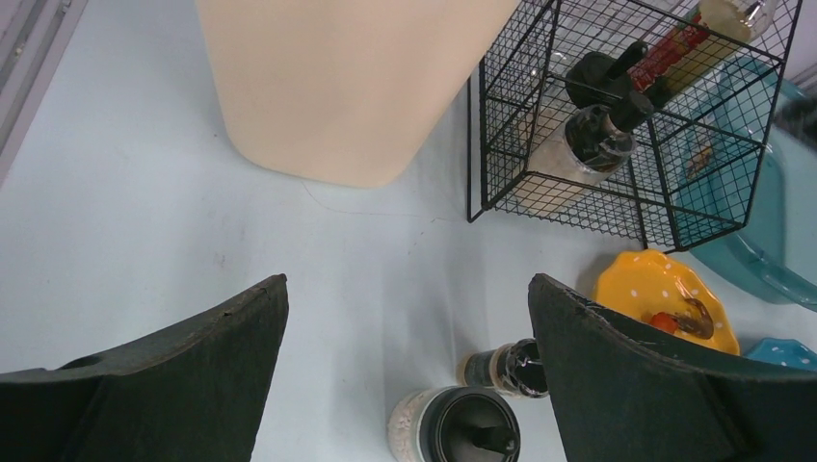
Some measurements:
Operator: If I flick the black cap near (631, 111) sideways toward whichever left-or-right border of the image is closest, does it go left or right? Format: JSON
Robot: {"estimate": "right"}
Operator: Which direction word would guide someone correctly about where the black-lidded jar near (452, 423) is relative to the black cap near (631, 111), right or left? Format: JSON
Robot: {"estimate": "left"}
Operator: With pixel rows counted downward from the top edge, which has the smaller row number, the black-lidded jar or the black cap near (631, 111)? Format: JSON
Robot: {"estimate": "the black cap"}
